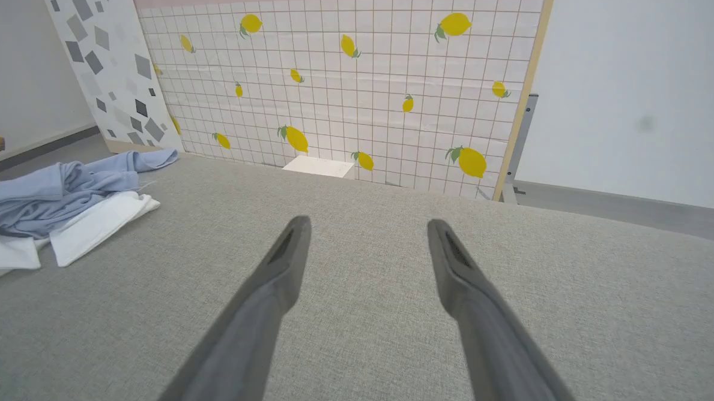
Question: Depth reading at the garment at column 51, row 193? Answer in a sentence.
Answer: The garment at column 51, row 193 sits about 317 millimetres away.

Question: 600 millimetres: is the point at column 197, row 114 farther than that from the camera? Answer yes or no.
Answer: yes

Question: Need depth of the point at column 219, row 86 from the camera. Tell me briefly.
Answer: About 1042 millimetres from the camera.

Question: How far does the camera sit from the point at column 155, row 148? Tell me briefly.
Answer: Close to 1346 millimetres.

Question: please estimate depth for the point at column 178, row 147
Answer in a sentence.
Answer: I'd say 1285 millimetres.

